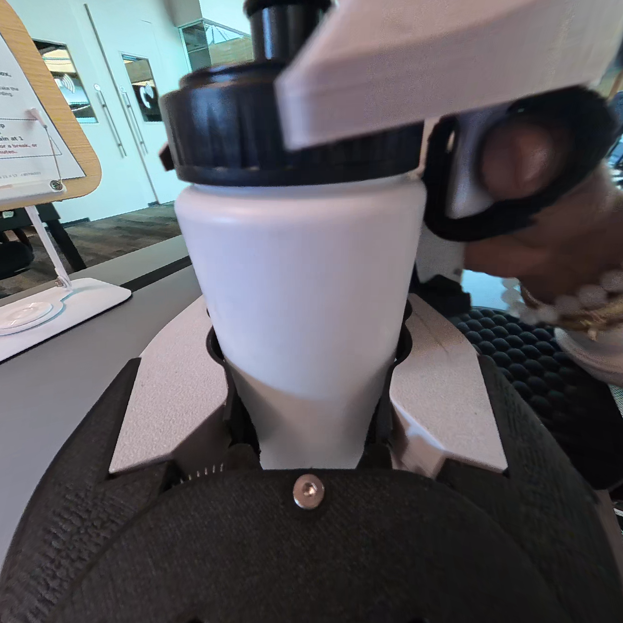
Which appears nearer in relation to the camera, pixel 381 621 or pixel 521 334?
pixel 381 621

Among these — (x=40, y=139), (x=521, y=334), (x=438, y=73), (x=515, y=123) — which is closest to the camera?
(x=438, y=73)

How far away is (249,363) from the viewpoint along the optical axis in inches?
3.04

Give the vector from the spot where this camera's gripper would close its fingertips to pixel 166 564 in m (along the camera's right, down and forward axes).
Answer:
(-0.022, 0.049, -0.103)

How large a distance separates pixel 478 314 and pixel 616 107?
3.330 meters

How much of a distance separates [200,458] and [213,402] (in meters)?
0.013

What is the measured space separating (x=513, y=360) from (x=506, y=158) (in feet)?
0.751

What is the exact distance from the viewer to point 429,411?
6.8 cm

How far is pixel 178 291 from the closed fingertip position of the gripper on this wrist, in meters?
0.351

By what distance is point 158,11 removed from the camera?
396.4cm

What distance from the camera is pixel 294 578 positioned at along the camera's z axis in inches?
1.56

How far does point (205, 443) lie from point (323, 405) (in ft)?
0.113

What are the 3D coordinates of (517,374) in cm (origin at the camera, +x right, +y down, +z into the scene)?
(17.3, 5.3, 21.9)

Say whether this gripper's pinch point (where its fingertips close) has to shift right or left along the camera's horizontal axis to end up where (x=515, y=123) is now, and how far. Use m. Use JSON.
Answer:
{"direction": "right", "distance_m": 0.048}

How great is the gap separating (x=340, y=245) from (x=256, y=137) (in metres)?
0.024

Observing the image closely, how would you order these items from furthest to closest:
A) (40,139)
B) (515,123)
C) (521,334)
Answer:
(40,139) → (521,334) → (515,123)

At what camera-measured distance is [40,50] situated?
303.9 cm

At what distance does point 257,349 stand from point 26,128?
1.557ft

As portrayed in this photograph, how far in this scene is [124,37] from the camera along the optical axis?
12.074 ft

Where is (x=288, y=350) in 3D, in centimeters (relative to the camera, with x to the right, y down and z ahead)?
(-0.6, 1.0, 6.9)

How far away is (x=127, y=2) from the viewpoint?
11.868ft

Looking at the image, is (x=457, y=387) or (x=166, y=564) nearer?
(x=166, y=564)

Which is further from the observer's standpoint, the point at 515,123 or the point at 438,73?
the point at 515,123

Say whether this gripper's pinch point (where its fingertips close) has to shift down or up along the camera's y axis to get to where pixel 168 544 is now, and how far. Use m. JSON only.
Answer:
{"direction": "down", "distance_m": 0.048}

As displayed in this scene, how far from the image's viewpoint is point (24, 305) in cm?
38.5

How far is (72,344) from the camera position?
31.9 centimetres

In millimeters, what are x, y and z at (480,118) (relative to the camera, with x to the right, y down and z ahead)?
(44, -50, 68)
